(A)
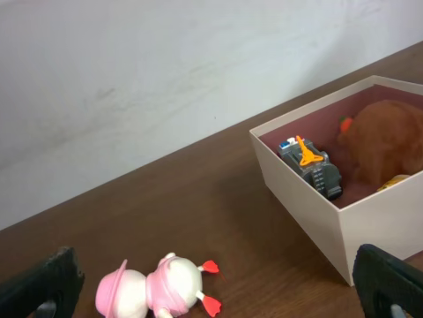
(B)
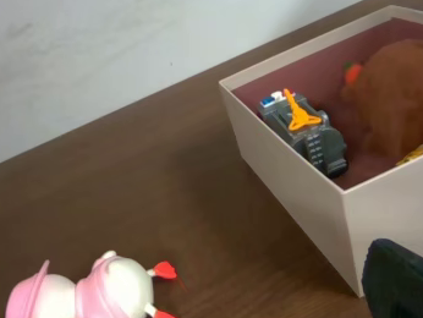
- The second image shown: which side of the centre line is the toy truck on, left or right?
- Right
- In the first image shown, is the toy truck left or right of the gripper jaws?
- Right
